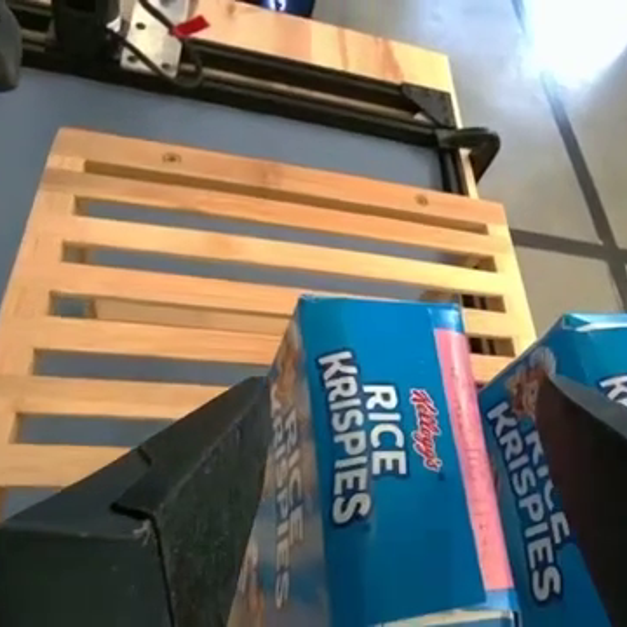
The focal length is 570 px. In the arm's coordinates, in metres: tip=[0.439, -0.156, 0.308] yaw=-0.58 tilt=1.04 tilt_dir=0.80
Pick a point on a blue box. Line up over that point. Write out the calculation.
Blue box: at (377, 549)
Where the gripper would land: (410, 414)
Error right in the image: about -0.006 m
Error up in the image: about -0.025 m
Image right, in the arm's axes = (cos(yaw), sin(yaw)) = (cos(-0.58), sin(-0.58)) = (0.836, -0.548)
Image up, in the arm's axes = (-sin(yaw), cos(yaw)) = (0.548, 0.836)
Move = error right * image right + error up * image up = -0.006 * (0.836, -0.548) + (-0.025) * (0.548, 0.836) = (-0.019, -0.018) m
Goal = tip + move = (0.439, -0.156) + (-0.019, -0.018) = (0.420, -0.174) m
Length of the move = sqrt((-0.019)^2 + (-0.018)^2) = 0.026 m
Lined up to begin with (within 0.02 m)? 0.026 >= 0.02, so no
